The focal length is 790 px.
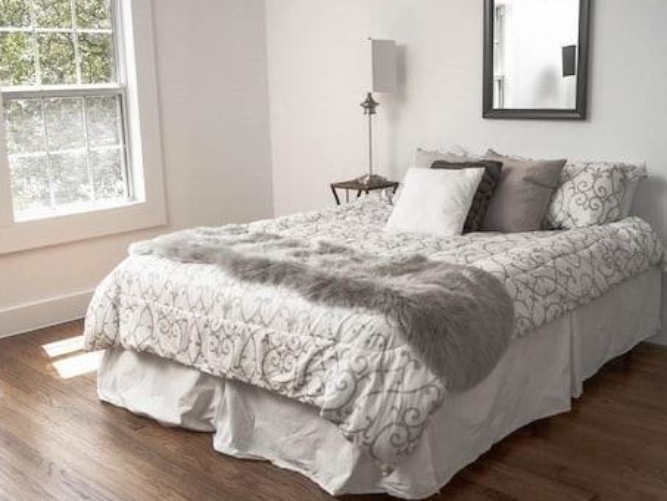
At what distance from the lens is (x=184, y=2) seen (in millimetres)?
5071

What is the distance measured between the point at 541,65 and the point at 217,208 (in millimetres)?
2379

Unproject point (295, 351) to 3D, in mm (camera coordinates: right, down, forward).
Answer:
(-129, 338, 2633)

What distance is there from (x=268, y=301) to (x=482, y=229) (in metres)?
1.47

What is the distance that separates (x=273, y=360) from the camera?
2.69m

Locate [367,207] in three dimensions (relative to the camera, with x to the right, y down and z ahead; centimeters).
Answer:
(19, -24, 438)

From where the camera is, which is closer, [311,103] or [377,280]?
[377,280]

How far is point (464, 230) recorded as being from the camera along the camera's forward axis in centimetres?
376

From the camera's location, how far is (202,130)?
5295 millimetres

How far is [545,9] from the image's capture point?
13.6ft

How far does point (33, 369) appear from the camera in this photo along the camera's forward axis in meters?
3.89

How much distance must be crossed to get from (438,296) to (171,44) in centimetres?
316

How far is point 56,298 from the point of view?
4647mm

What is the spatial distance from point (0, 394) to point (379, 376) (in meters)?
2.06

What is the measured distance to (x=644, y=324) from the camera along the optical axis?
386 centimetres

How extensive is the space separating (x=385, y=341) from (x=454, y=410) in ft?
1.25

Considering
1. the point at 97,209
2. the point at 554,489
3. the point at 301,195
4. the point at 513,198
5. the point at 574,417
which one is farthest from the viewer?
the point at 301,195

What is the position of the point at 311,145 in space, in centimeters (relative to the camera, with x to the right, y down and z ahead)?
(-16, -73, 549)

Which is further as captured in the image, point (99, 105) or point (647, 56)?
point (99, 105)

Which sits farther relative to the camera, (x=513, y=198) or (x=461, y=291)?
(x=513, y=198)

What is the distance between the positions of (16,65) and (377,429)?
10.5 feet

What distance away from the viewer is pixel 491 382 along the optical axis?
9.09 ft

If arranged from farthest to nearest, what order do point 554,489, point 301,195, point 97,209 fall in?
point 301,195 > point 97,209 > point 554,489
